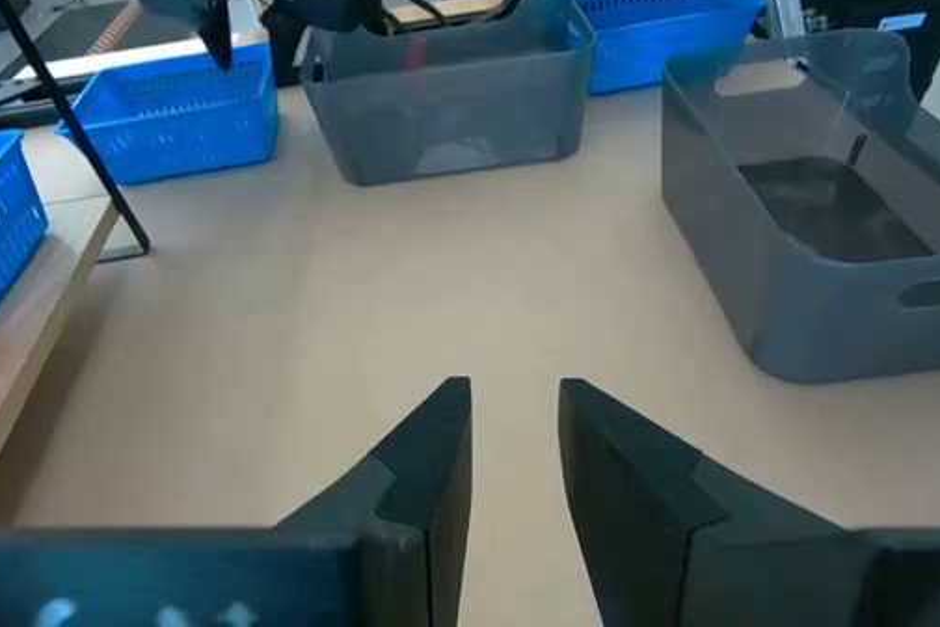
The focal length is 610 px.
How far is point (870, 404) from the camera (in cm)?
29.3
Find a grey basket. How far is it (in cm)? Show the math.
Location: (445, 99)
Edges: (317, 118), (589, 63)
Span in the image = √((589 − 317)² + (118 − 63)²) = 278 px
Physical span ≈ 20.2 cm
Depth = focal length × physical span / span in the image = 610 × 20.2 / 278 = 44.3 cm
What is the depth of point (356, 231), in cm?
45.5
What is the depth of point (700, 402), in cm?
30.6
